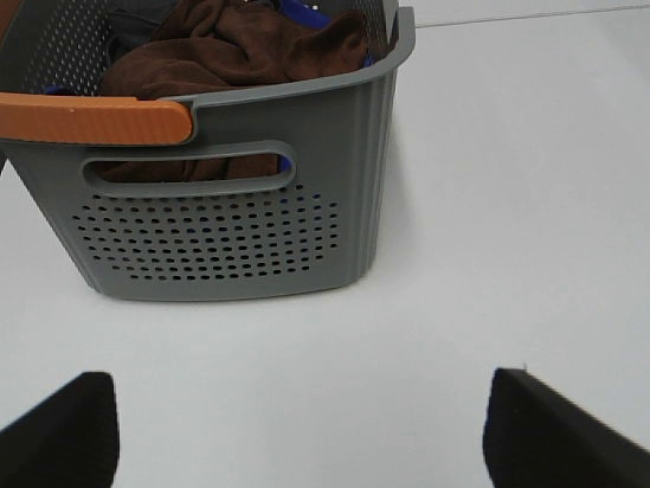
end effector advance needed to reach the orange handle seen at (53, 111) - 20.9 cm.
the towel seen at (235, 51) relative offset (hand frame) - 4.9 cm left; 6.0 cm up; 41.4 cm forward.
the grey perforated basket seen at (219, 232) left-right offset relative to the gripper - 4.9 cm left.
